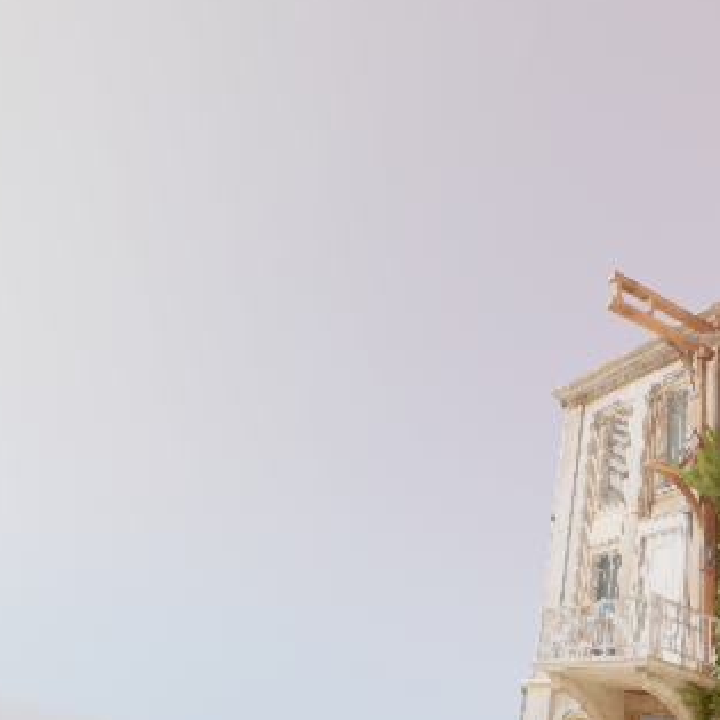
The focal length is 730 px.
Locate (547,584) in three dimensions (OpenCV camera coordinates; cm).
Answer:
(510, 600, 1915)

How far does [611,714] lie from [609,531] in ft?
14.8

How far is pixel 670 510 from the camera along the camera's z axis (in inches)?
626

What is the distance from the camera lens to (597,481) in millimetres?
19457

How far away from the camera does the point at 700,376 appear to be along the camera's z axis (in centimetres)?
1595

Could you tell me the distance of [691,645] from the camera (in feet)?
46.0

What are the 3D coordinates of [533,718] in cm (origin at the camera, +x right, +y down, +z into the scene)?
(427, 864, 1733)

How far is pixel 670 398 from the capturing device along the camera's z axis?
1818 centimetres

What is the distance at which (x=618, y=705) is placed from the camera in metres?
15.0

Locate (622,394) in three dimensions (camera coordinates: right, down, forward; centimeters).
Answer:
(735, 97, 1953)

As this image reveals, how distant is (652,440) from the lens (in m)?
17.8

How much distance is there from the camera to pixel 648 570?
1609 centimetres

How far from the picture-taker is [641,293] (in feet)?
53.6
